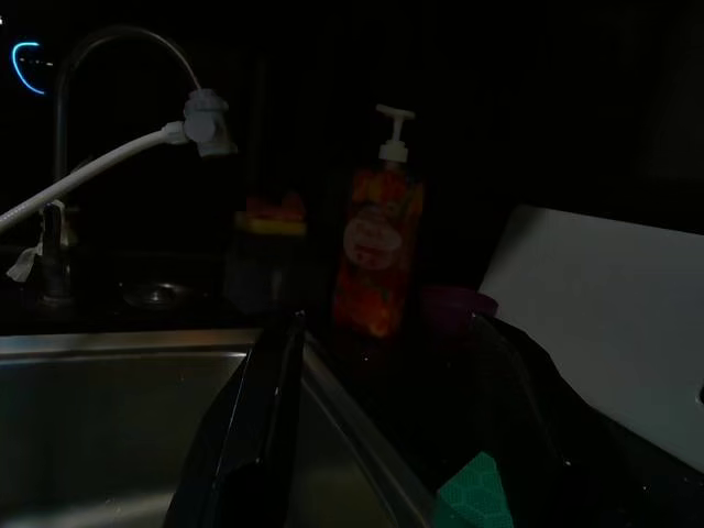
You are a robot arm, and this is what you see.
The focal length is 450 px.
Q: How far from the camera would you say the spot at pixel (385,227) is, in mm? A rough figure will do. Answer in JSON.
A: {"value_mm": 521}
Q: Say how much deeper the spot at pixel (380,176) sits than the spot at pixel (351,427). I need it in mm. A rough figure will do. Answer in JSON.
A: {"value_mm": 133}
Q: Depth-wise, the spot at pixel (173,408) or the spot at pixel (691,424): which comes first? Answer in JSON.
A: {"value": "spot at pixel (691,424)"}
